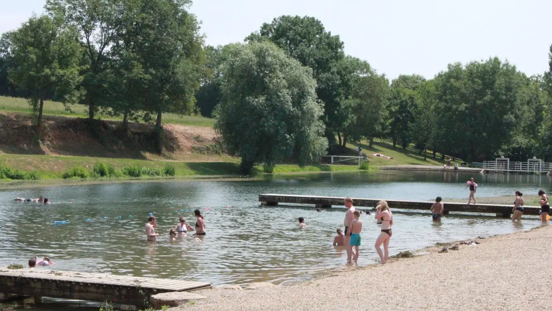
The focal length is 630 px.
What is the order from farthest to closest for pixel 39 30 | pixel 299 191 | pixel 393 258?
1. pixel 39 30
2. pixel 299 191
3. pixel 393 258

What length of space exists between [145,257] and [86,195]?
79.3 feet

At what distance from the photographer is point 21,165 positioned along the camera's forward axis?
56812 mm

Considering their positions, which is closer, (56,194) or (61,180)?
(56,194)

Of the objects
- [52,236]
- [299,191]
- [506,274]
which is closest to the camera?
[506,274]

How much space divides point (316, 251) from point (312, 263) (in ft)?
9.13

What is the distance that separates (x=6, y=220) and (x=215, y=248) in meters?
12.6

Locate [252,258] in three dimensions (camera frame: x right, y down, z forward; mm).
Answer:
(-868, 3713, 22953)

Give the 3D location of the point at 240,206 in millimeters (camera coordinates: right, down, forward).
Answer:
(-2323, 3349, 41844)

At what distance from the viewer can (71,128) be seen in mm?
74625

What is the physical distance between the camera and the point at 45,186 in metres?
50.4

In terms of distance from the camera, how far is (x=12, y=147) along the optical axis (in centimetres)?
6450

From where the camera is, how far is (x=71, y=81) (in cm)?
6644

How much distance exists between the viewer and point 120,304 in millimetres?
15305

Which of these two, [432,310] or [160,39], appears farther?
[160,39]

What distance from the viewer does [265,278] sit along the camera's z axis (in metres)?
19.2

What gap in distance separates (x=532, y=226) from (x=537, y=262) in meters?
16.4

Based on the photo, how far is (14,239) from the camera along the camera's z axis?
84.8ft

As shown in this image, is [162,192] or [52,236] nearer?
[52,236]

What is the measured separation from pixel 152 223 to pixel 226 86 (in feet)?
157

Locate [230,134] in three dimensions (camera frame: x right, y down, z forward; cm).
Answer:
(-523, -238, 7212)

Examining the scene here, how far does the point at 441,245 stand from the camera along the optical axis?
25.7 m

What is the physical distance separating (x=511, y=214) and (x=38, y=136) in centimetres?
5008
